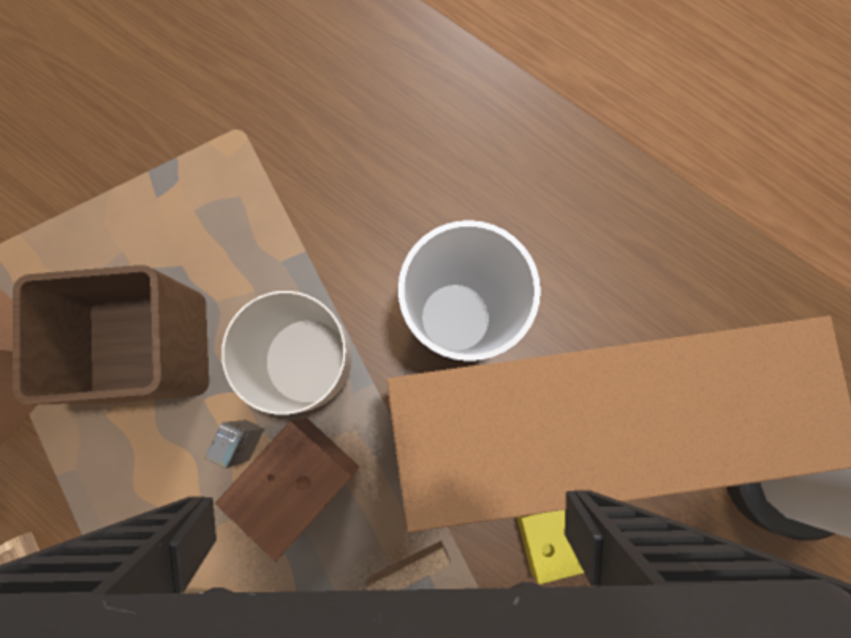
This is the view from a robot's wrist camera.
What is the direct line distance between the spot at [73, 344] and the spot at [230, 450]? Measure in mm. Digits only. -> 141
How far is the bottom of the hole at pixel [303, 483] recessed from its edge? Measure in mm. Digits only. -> 3
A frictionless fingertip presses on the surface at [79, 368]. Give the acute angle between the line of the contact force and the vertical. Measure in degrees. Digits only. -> 90
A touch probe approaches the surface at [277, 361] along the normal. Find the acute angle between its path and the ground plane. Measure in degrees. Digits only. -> 90
